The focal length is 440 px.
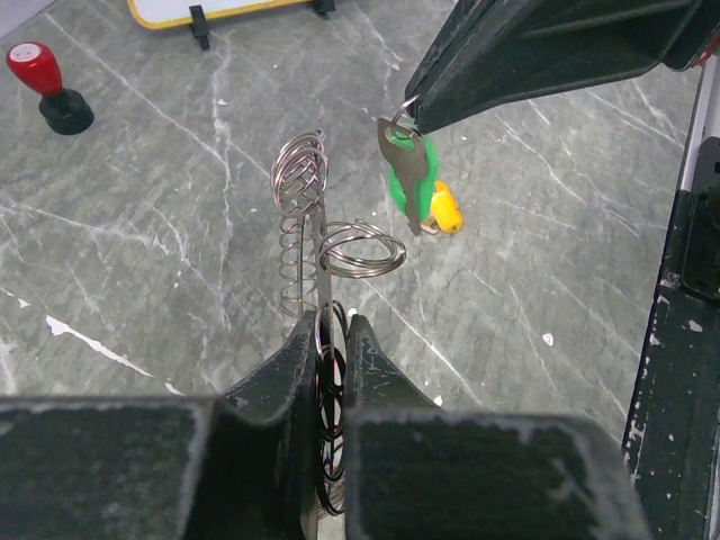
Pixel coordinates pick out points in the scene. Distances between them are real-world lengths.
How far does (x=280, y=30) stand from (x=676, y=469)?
565 millimetres

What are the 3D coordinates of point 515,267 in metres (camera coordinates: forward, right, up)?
(0.383, 0.136, 0.005)

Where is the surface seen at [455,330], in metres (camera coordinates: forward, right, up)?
(0.353, 0.077, -0.046)

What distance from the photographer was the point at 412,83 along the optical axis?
0.134 m

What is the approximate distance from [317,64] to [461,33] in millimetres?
406

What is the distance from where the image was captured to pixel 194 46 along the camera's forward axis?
19.24 inches

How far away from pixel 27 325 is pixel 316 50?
1.292 feet

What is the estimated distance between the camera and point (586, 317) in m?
0.364

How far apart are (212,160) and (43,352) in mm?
213

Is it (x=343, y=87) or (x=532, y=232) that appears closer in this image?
(x=532, y=232)

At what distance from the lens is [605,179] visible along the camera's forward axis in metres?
0.434

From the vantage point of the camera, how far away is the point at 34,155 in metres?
0.408

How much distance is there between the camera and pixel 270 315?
350 mm

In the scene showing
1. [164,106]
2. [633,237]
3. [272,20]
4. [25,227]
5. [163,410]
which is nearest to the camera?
[163,410]

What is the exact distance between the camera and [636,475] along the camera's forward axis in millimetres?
311

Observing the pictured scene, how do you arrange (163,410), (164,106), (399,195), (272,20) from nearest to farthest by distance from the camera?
(163,410), (399,195), (164,106), (272,20)

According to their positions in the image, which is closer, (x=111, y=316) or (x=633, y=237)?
(x=111, y=316)

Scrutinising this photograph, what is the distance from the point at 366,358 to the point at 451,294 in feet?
0.899

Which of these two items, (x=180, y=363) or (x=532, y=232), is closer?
(x=180, y=363)

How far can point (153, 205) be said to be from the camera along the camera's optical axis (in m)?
0.391

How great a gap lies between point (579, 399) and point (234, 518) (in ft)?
1.148

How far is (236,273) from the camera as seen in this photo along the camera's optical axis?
0.365 m

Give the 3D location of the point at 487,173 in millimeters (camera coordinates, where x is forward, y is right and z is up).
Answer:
(429, 125, 97)
